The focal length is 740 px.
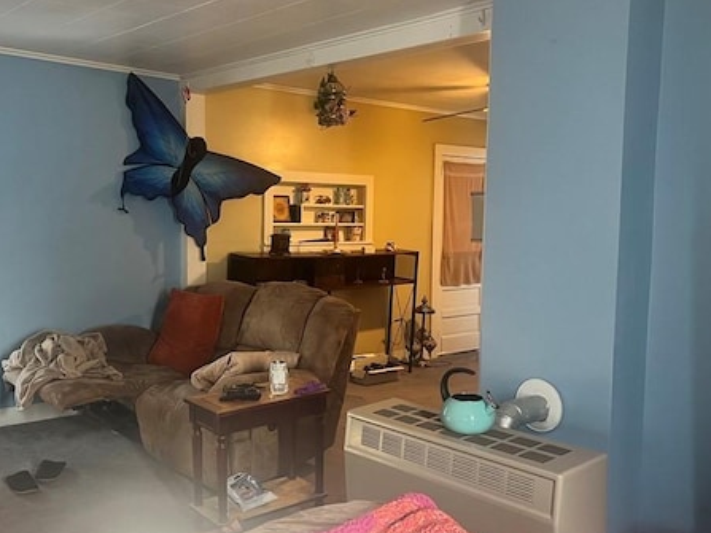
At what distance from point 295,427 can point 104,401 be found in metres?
1.60

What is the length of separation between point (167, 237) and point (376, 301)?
79.4 inches

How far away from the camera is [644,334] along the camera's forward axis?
116 inches

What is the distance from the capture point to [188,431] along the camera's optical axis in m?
3.56

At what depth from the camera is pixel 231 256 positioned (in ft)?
18.0

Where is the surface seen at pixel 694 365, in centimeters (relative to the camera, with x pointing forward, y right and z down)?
(285, 125, 37)

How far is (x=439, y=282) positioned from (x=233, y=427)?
404cm

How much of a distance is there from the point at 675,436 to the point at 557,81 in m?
1.42

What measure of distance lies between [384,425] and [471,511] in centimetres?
47

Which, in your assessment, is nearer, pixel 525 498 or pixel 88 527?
pixel 525 498

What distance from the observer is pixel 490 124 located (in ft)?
10.2

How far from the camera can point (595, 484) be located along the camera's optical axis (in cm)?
246

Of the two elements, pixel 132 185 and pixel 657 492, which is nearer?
pixel 657 492

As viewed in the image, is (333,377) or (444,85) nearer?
(333,377)

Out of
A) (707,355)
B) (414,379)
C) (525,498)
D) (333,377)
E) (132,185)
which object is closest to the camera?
(525,498)

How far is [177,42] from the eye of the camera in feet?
13.5

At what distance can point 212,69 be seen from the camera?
489cm

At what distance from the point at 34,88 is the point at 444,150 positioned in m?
3.71

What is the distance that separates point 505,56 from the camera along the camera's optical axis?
305 cm

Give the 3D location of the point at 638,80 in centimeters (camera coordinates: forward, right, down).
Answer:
(277, 102, -67)

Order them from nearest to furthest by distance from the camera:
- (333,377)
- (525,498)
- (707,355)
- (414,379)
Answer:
(525,498), (707,355), (333,377), (414,379)

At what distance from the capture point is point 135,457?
3.98 metres

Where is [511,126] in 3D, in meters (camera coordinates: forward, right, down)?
(3.04, 0.62, -0.56)
